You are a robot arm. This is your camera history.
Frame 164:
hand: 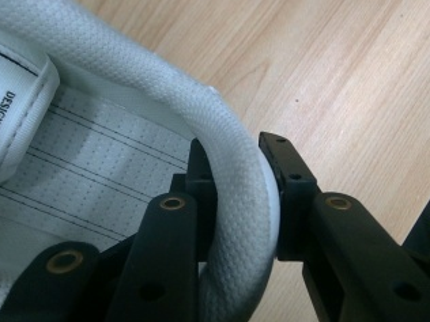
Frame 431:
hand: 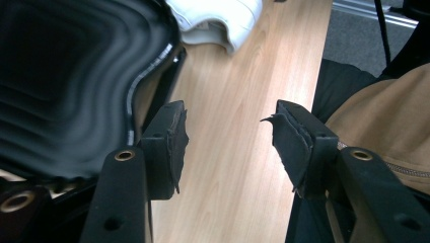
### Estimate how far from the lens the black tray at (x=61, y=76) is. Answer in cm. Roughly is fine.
29 cm

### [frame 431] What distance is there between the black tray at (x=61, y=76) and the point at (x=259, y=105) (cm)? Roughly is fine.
30 cm

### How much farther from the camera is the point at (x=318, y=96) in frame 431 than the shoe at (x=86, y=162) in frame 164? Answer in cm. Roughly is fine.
34 cm

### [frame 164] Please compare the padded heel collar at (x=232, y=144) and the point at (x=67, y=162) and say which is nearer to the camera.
The padded heel collar at (x=232, y=144)

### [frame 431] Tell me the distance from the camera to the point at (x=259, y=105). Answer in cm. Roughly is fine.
39 cm

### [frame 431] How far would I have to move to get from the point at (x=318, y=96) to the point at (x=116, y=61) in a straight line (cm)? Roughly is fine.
39 cm

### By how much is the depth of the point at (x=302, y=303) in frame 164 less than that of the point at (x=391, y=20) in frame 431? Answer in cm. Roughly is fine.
91 cm

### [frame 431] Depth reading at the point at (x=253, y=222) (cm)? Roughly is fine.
35 cm

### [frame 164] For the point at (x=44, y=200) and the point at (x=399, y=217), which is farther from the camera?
The point at (x=399, y=217)

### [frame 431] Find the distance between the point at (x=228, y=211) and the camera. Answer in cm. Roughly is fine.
35 cm

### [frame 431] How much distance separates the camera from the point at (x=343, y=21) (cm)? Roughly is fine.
108 cm

